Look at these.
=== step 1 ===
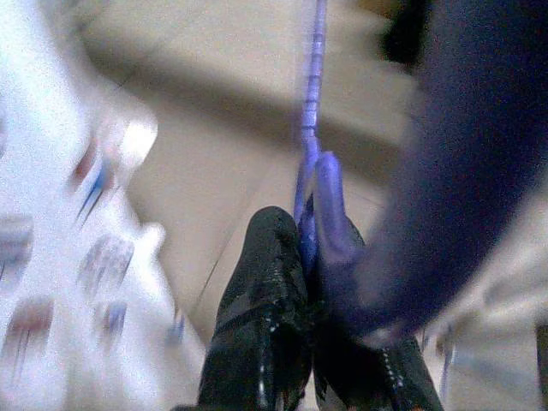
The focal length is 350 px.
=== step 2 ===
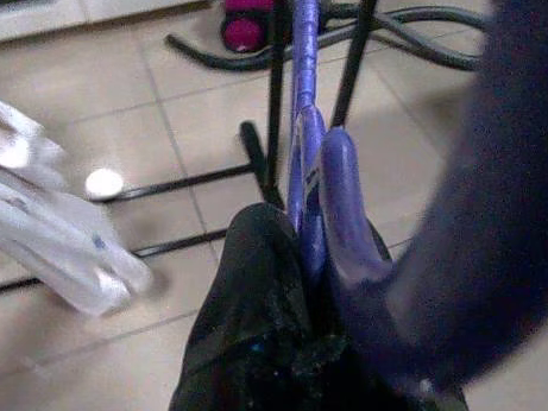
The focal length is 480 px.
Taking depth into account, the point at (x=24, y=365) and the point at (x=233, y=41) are 32in apart.
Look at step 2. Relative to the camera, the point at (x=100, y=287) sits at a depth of 27in.
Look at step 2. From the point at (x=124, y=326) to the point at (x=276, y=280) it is 31in.
